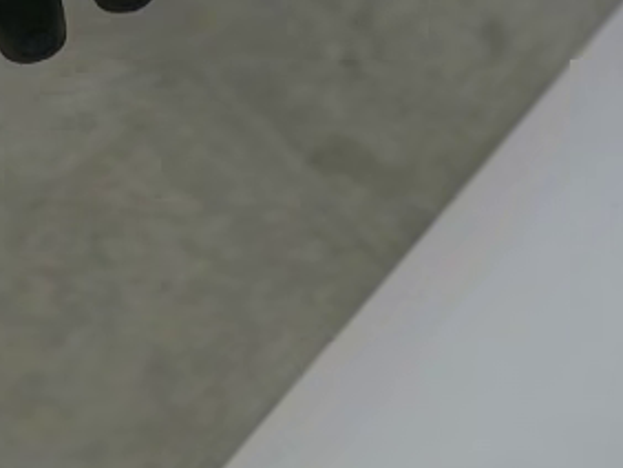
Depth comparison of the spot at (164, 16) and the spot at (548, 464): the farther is the spot at (164, 16).
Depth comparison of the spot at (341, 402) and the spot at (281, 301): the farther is the spot at (281, 301).
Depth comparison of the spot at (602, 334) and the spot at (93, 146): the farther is the spot at (93, 146).
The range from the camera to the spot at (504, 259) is 23.2 inches.
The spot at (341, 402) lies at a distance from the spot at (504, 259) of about 6.2 inches.
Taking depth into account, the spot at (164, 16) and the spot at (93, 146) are 4.8 inches apart.
